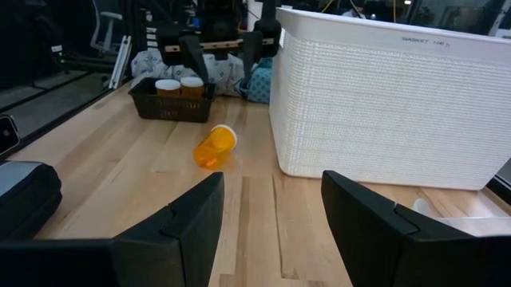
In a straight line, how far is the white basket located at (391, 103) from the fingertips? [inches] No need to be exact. About 11in straight-line.
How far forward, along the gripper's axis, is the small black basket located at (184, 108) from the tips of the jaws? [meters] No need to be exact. 0.38m along the approach axis.
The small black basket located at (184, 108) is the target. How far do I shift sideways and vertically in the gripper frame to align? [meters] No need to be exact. Move 0.14m left and 0.05m down.
